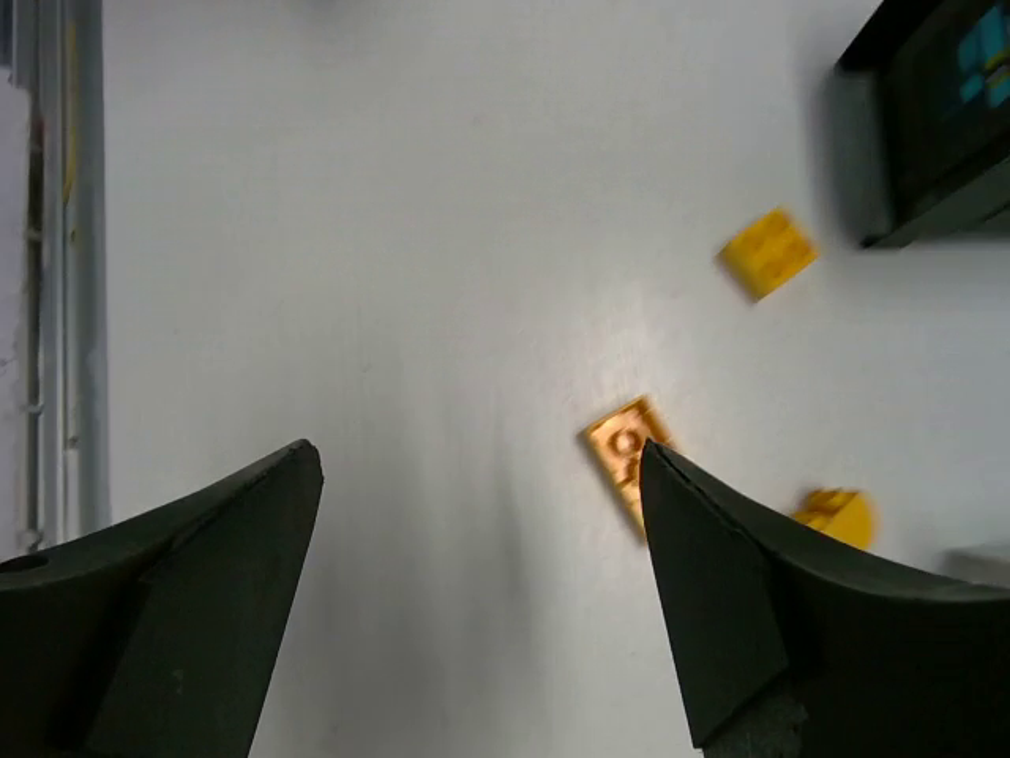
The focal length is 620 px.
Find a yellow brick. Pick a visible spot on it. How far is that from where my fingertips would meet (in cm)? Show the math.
Where the fingertips would meet: pixel (479, 457), depth ~ 14.9 cm
Yellow brick: pixel (774, 248), depth ~ 29.5 cm
Ahead = object depth - fingertip depth = 29.5 - 14.9 = 14.6 cm
Right of the fingertips ~ 13.5 cm
Down from the fingertips ~ -8.3 cm
Straight-line distance = sqrt(ahead**2 + right**2 + down**2) = sqrt(14.6**2 + 13.5**2 + (-8.3)**2) = 21.5 cm
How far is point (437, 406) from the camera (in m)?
0.307
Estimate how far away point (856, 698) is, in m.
0.062
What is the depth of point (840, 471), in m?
0.298
